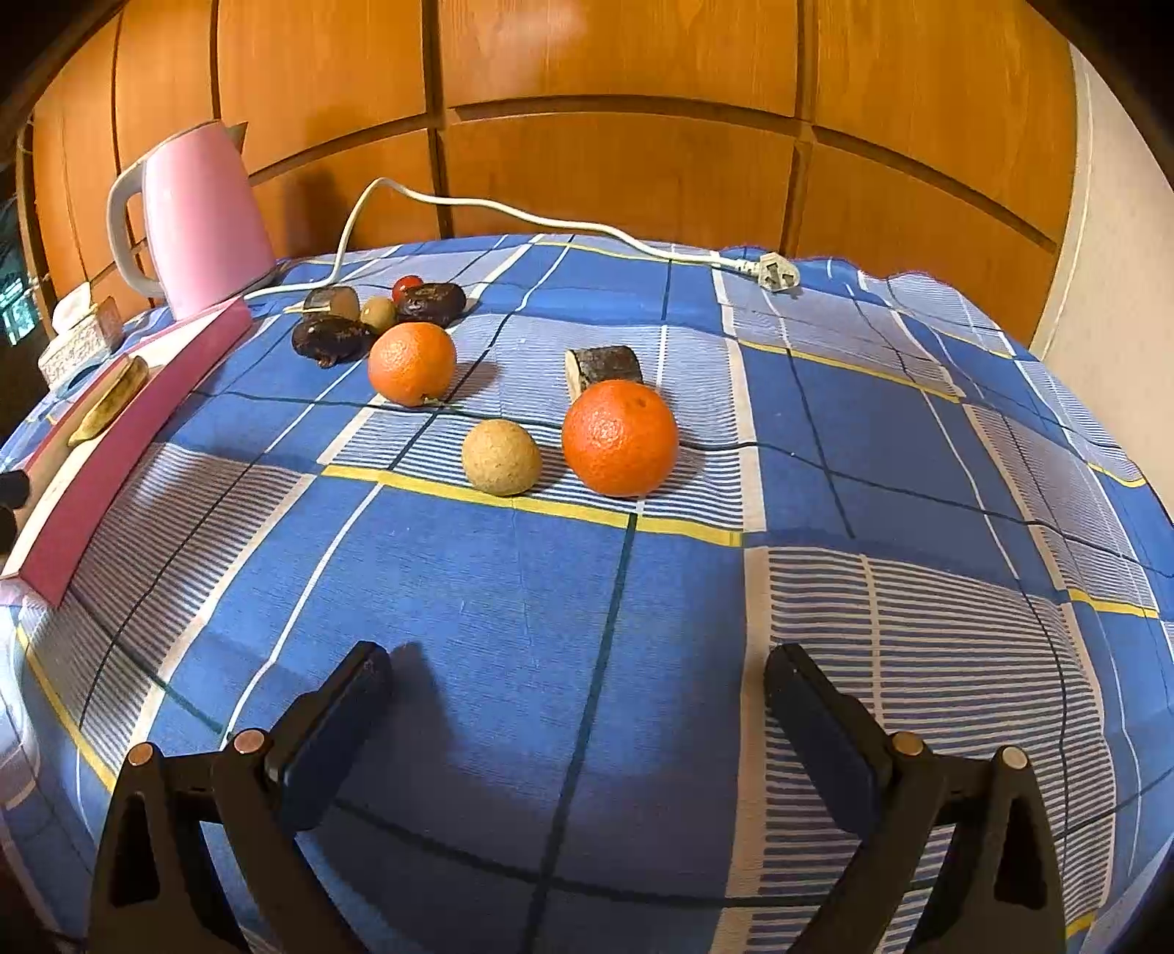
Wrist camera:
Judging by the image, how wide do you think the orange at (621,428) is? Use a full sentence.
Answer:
A grasp on the orange at (621,428) requires a jaw opening of about 0.037 m.
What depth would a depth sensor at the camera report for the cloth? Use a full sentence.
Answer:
The z-distance from the camera to the cloth is 0.158 m.
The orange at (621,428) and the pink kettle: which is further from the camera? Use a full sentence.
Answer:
Comparing how far the orange at (621,428) and the pink kettle are from the camera, the farther is the pink kettle.
